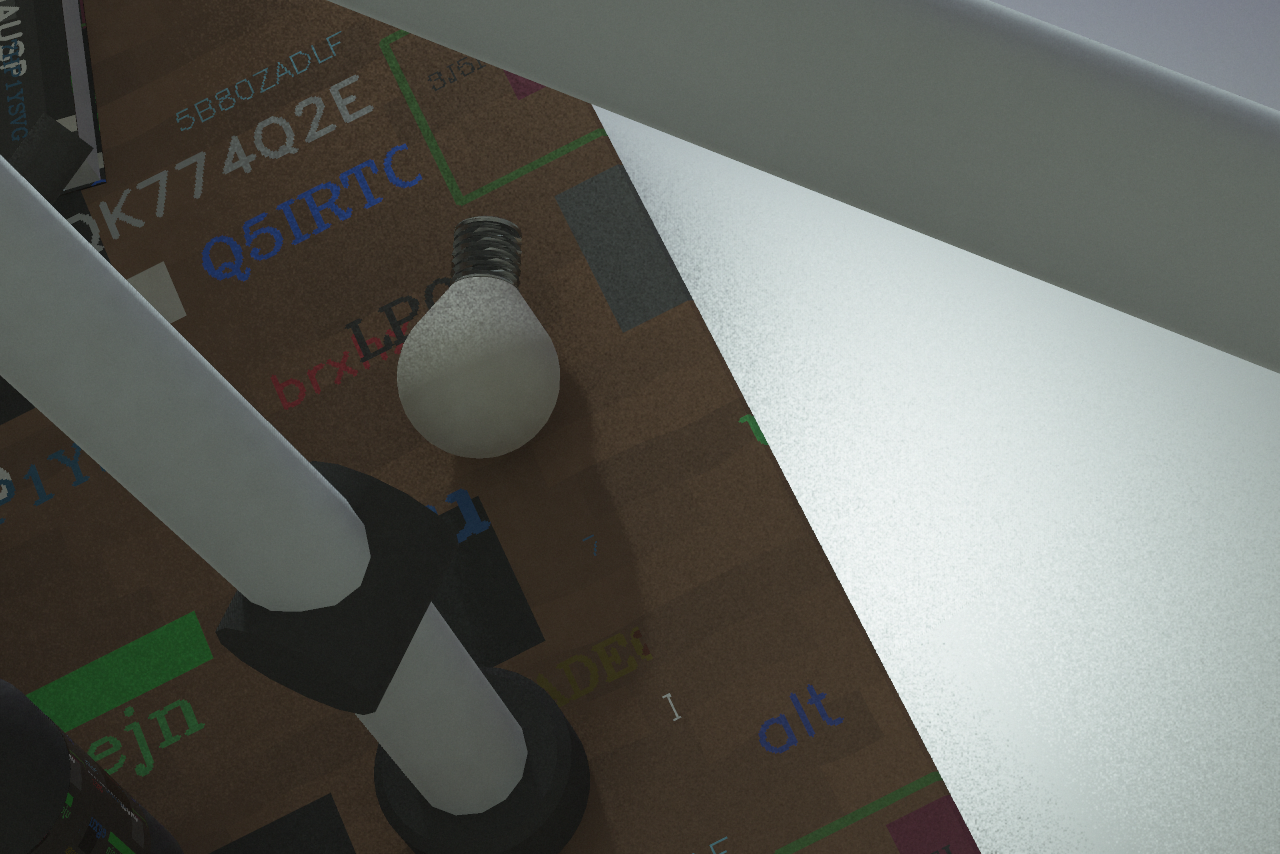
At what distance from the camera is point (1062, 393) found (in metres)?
2.232

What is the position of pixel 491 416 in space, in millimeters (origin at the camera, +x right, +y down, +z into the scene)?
(-53, -4, 1200)

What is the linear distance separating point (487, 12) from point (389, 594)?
0.445m

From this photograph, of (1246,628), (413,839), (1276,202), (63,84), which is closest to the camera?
(1276,202)

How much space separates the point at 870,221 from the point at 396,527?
134.5 cm

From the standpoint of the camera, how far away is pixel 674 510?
47.94 inches

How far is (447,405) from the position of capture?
1.200 m

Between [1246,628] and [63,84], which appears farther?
[1246,628]

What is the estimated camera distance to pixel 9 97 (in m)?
1.326

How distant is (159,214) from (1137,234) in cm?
81.1

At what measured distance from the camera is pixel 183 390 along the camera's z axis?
0.916 metres

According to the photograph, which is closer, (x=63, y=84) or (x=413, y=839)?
(x=413, y=839)

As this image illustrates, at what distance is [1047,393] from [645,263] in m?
1.006

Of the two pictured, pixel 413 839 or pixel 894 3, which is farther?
pixel 413 839

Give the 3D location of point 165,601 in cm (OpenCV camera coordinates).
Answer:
(-17.5, 6.4, 124.8)

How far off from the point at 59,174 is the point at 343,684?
28.4 cm

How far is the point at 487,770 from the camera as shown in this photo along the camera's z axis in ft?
3.683

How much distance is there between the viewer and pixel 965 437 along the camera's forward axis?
2.234 m

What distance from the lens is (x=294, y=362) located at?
128.0 centimetres

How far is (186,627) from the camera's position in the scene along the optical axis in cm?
124.1

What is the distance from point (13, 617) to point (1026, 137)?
768mm

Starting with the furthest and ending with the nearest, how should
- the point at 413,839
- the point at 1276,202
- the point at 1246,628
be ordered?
the point at 1246,628 > the point at 413,839 > the point at 1276,202

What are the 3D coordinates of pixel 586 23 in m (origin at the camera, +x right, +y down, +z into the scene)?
(-0.009, -0.068, 0.573)
